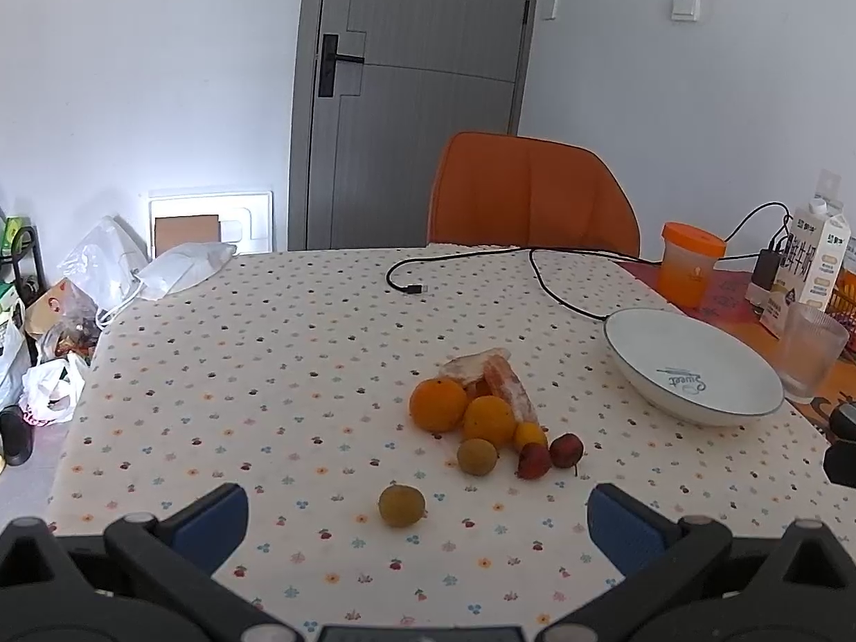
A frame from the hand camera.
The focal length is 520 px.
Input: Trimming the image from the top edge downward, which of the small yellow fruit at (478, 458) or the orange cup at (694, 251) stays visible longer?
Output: the small yellow fruit
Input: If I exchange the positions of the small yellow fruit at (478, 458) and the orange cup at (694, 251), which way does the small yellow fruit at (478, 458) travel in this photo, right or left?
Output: right
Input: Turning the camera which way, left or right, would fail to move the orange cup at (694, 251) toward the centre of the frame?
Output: left
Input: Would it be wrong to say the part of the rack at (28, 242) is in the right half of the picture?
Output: yes
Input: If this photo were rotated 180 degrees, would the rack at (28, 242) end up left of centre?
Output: no
